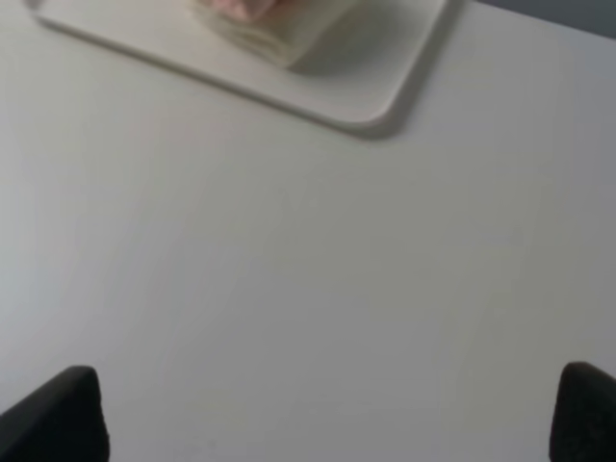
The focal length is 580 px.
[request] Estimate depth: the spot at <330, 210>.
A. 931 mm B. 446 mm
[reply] B. 446 mm
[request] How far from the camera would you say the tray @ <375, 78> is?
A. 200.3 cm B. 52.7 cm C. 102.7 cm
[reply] B. 52.7 cm
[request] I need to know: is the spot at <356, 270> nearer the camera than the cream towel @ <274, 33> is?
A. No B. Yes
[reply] B. Yes
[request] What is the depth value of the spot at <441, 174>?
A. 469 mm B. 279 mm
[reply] A. 469 mm
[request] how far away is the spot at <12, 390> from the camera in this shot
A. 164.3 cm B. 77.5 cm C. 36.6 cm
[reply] C. 36.6 cm
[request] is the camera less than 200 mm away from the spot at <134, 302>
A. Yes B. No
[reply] B. No
